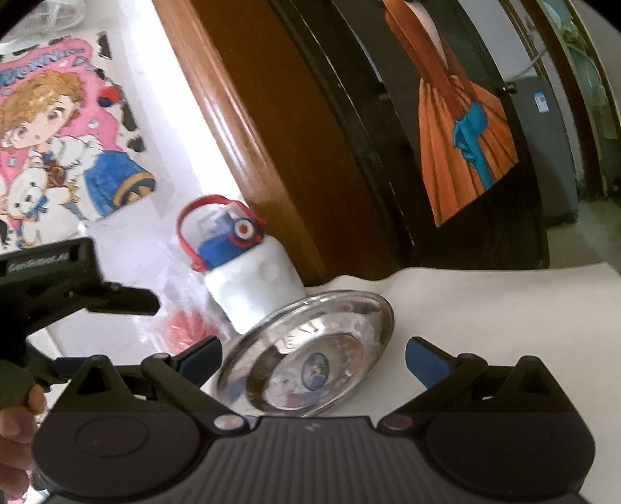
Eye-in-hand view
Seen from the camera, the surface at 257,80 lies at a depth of 353 mm.
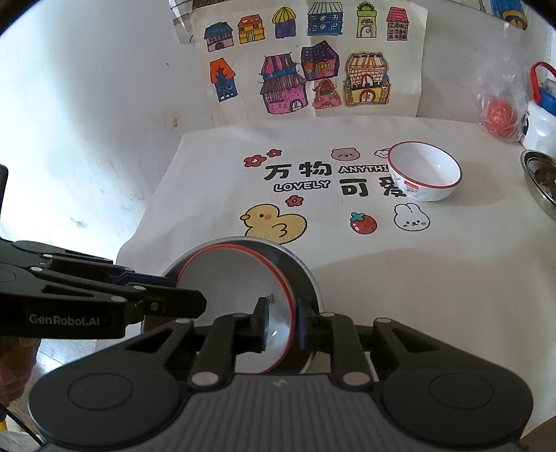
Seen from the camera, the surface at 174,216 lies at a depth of 300 mm.
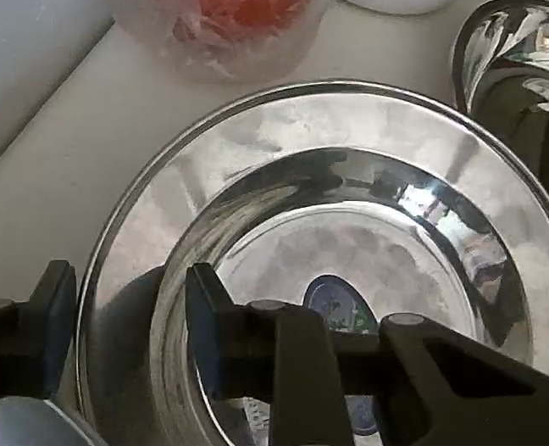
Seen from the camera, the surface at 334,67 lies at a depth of 278 mm.
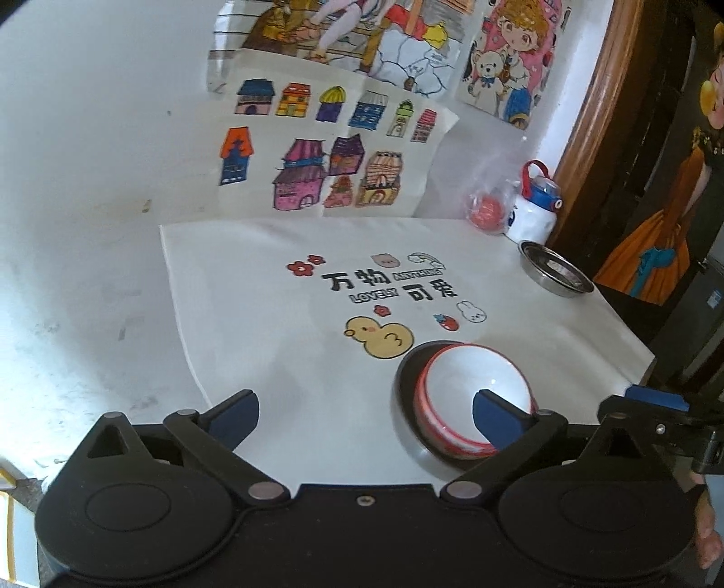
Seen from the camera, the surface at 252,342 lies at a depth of 283 mm.
